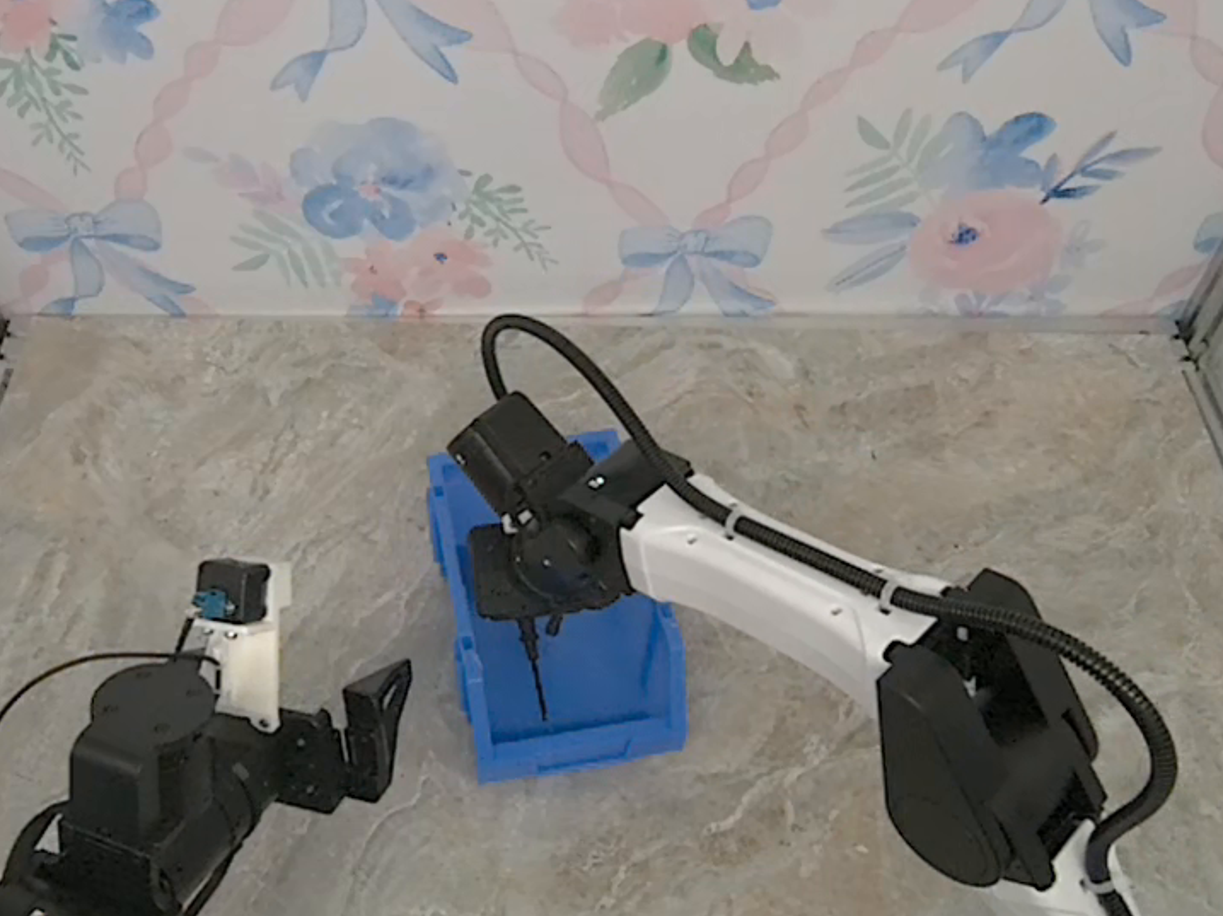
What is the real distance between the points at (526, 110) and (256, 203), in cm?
26.3
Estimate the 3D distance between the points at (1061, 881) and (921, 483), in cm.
54.4
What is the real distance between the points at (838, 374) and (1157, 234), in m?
0.321
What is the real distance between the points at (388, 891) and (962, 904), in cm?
39.8
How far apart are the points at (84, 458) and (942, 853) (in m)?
0.810
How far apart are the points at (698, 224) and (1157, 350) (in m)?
0.458
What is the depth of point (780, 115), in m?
1.088
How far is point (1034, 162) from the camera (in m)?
1.125
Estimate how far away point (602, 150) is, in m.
1.111
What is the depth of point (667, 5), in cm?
100.6
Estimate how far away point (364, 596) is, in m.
1.040
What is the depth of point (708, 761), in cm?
94.7
